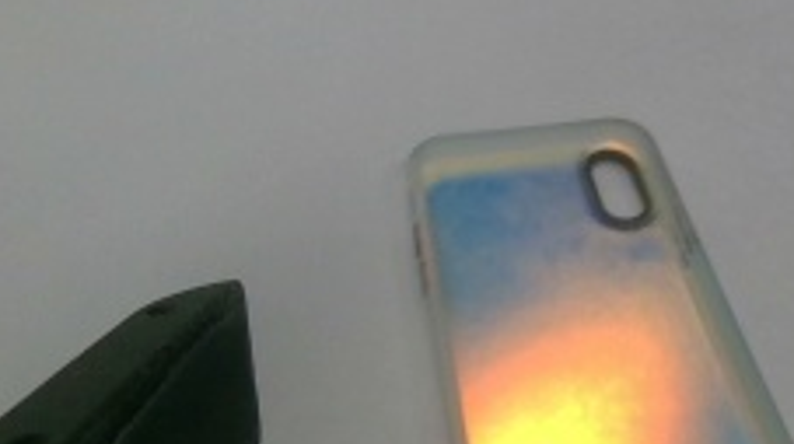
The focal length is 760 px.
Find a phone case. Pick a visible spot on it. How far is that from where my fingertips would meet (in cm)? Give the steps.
Where the fingertips would meet: pixel (576, 316), depth ≈ 11.4 cm
Phone case: pixel (610, 386), depth ≈ 18.8 cm
Ahead = object depth − fingertip depth = 18.8 − 11.4 = 7.4 cm
Right of the fingertips ≈ 1.5 cm
Down from the fingertips ≈ 2.2 cm
Total distance = √(ahead² + right² + down²) = √(7.4² + 1.5² + 2.2²) = 7.9 cm
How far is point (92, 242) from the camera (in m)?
0.21
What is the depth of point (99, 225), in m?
0.21
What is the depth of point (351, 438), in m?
0.18
